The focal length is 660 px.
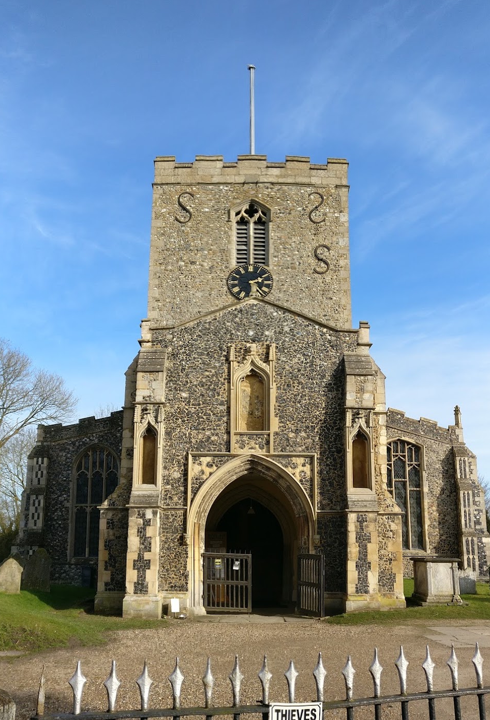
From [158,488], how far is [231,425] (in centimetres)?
257

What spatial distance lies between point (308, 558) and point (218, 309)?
23.9ft

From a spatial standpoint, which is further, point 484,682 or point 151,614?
point 151,614

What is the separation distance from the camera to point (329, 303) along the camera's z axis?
21190 millimetres

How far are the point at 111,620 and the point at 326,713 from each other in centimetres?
918

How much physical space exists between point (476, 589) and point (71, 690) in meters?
16.7

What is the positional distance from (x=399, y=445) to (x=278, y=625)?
12939 millimetres

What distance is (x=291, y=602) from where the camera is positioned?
755 inches

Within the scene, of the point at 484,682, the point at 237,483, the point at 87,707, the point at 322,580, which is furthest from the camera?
the point at 237,483

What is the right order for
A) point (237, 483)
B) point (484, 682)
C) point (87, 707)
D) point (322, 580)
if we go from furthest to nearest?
point (237, 483) > point (322, 580) > point (484, 682) > point (87, 707)

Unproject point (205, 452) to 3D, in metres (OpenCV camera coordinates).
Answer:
(-1.08, 2.50, 18.05)

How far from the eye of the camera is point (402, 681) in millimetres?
4109

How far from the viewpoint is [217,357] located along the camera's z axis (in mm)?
18804

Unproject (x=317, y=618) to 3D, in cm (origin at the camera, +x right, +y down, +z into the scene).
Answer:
(178, 636, 1642)

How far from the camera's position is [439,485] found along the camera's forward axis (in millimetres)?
26333

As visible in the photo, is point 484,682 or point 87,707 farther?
point 484,682

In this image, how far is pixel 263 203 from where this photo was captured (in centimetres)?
2177

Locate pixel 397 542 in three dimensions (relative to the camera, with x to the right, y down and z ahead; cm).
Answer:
(410, 489, 1787)

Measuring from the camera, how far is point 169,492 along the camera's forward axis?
701 inches

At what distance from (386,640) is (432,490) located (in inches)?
558

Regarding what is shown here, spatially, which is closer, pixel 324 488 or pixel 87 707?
pixel 87 707

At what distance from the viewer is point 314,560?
671 inches

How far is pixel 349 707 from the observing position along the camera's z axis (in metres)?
4.05
